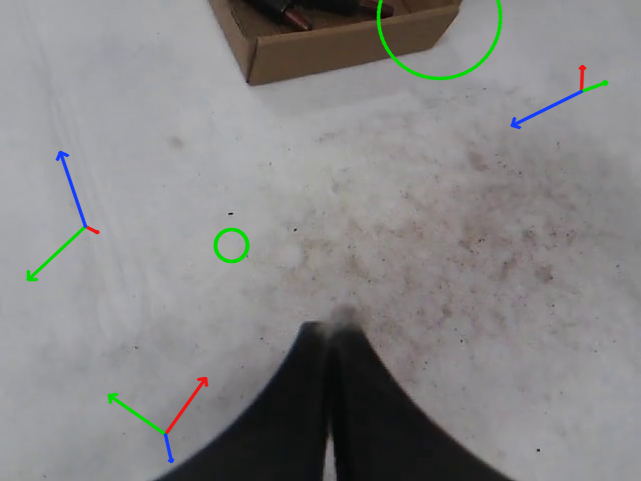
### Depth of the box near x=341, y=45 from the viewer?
32.0 centimetres

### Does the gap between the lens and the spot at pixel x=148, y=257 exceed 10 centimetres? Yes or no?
Yes

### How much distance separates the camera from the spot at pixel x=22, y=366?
22.7 centimetres

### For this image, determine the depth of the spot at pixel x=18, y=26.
29.7 centimetres

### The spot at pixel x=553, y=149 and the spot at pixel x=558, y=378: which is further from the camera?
The spot at pixel x=553, y=149

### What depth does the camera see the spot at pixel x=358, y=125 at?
33.1 centimetres

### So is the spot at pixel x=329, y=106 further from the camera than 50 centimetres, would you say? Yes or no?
No

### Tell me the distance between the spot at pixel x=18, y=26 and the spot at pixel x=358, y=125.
21.4 centimetres

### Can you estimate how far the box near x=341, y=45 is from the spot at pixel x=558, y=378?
24.2 centimetres

